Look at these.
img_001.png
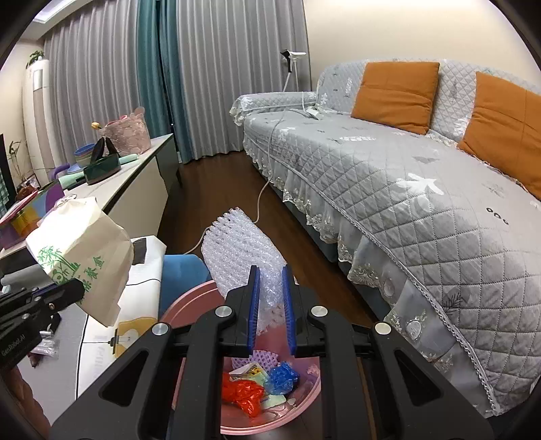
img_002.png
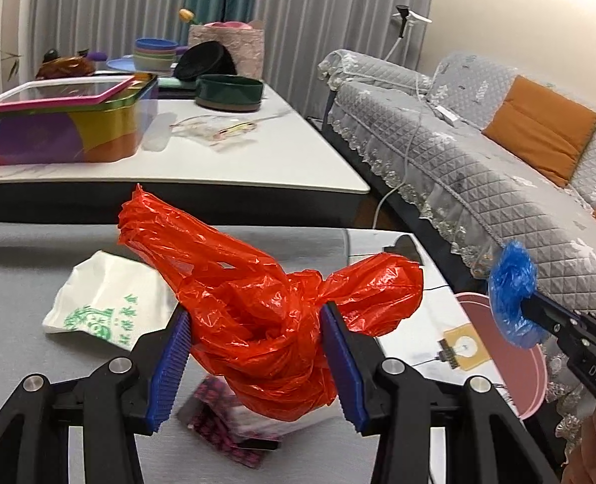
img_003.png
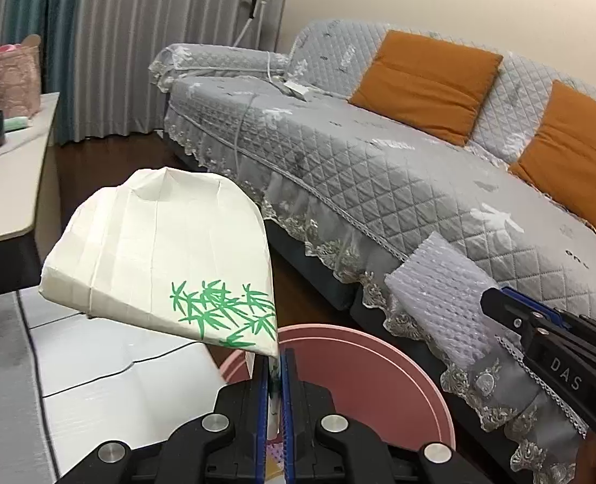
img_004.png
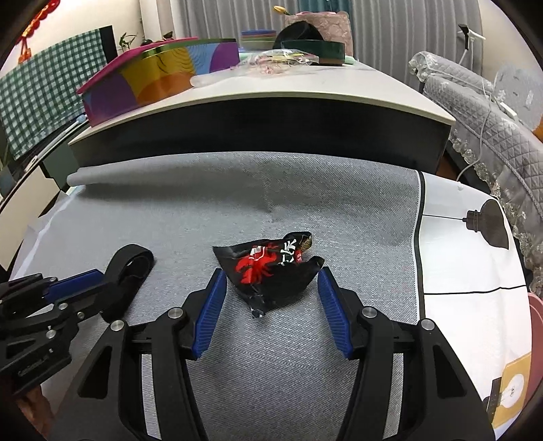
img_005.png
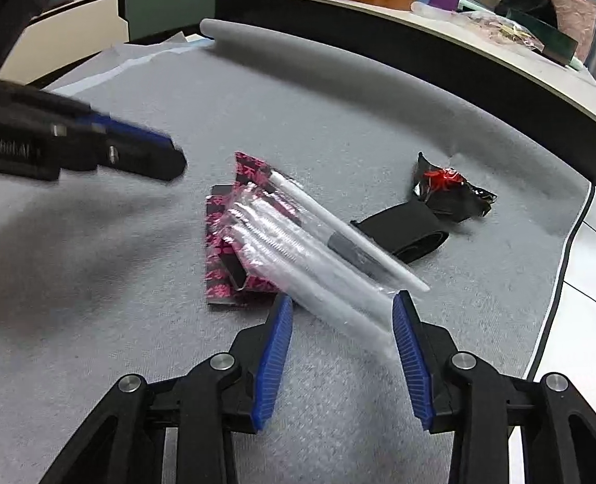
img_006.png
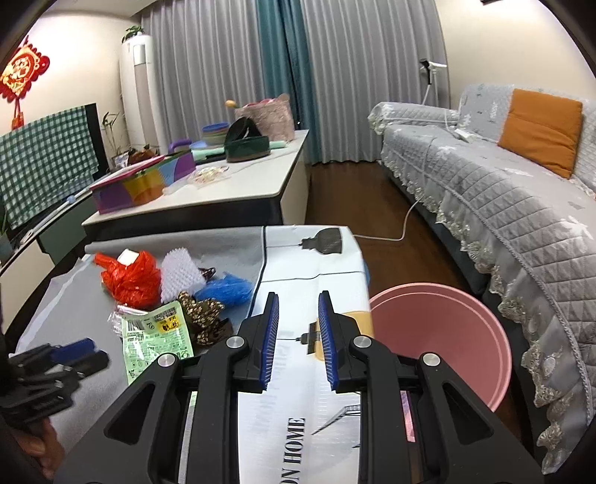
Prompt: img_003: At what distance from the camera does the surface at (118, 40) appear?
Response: ~150.2 cm.

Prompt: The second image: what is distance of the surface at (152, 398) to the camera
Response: ~6.2 cm.

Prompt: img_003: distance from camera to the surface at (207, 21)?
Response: ~177.2 cm.

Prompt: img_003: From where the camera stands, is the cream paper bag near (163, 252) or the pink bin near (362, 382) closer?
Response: The cream paper bag.

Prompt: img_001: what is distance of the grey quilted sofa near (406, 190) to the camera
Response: ~28.8 cm.

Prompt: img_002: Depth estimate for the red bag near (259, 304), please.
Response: ~11.0 cm.

